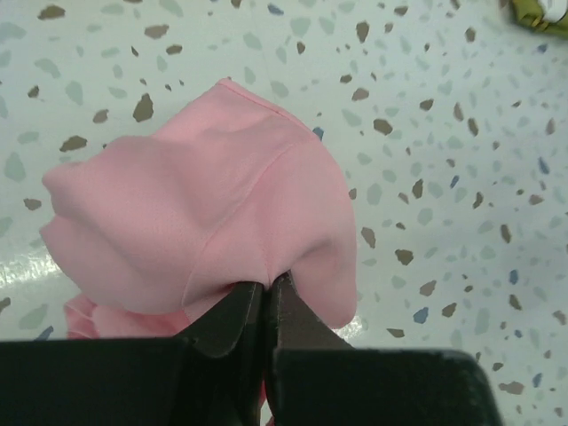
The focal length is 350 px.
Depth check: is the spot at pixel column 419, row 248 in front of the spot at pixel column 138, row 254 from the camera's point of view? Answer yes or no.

No.

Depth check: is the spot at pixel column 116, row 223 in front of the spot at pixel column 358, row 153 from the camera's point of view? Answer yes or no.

Yes.

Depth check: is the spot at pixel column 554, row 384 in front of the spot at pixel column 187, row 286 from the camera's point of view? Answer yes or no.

No.

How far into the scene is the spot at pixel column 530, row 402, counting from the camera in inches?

13.3 inches.

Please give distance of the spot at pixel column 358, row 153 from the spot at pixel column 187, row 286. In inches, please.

9.4 inches.

